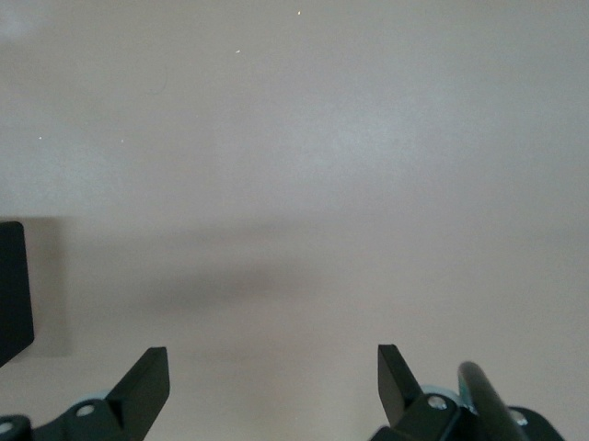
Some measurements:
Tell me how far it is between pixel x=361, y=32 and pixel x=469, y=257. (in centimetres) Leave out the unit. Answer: 40.8
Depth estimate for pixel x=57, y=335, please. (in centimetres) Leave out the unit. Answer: 63.3
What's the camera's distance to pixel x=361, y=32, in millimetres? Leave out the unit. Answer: 554
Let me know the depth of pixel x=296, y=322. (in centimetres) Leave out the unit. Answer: 62.0
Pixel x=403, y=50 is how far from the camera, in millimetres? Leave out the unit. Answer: 557
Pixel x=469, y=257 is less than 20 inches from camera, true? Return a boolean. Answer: false
